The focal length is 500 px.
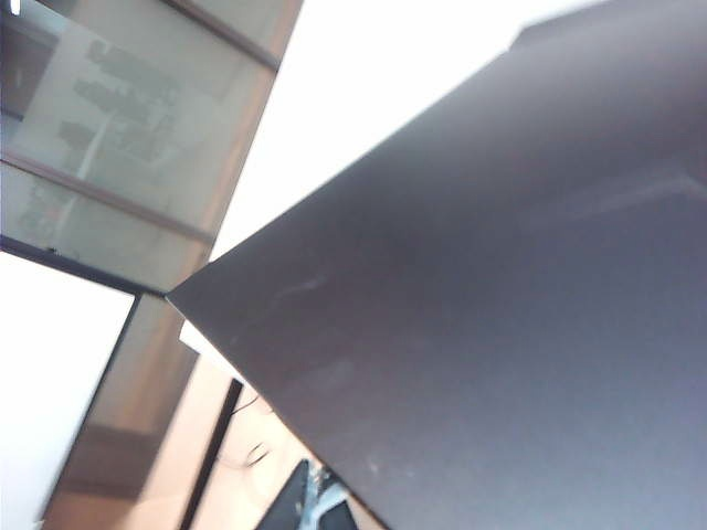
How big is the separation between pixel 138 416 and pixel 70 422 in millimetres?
994

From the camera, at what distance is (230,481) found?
180.6 centimetres

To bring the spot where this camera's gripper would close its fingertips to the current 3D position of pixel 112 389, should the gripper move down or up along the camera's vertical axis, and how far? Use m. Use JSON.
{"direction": "down", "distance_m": 0.491}

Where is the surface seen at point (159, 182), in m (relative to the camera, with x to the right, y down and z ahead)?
(-0.904, -0.365, 2.278)

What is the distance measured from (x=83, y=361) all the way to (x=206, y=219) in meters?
1.232

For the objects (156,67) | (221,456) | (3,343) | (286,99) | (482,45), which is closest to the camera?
(482,45)

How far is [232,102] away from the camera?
2.459 m

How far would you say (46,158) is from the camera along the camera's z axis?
79.86 inches

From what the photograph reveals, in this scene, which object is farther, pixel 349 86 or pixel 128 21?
pixel 128 21

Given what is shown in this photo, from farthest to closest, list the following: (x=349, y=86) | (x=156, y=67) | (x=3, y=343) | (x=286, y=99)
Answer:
(x=156, y=67) > (x=3, y=343) > (x=286, y=99) > (x=349, y=86)

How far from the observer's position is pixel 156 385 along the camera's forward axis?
221.1 centimetres

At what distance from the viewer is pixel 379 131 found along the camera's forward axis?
457 mm

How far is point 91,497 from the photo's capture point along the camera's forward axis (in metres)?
2.079

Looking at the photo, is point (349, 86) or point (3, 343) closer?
point (349, 86)

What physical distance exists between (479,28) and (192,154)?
85.84 inches

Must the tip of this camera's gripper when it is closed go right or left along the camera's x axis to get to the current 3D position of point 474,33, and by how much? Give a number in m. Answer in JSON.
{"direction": "right", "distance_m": 0.097}

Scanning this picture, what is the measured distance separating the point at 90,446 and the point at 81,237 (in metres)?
0.864

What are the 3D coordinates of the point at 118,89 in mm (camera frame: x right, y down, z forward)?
(-1032, -743, 2161)

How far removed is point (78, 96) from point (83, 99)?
0.019 m

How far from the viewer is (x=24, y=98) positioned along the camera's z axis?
197.0 centimetres

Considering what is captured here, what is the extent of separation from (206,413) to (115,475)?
446 millimetres

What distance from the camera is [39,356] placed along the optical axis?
1210 millimetres

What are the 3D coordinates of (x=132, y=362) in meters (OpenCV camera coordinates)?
(-0.973, 0.425, 2.156)

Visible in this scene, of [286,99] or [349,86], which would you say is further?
[286,99]

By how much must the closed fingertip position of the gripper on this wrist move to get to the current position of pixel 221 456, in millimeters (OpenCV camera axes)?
(-522, 704, 1840)

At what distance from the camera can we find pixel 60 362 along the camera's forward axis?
1.234 m

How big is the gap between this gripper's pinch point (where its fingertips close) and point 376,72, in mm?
473
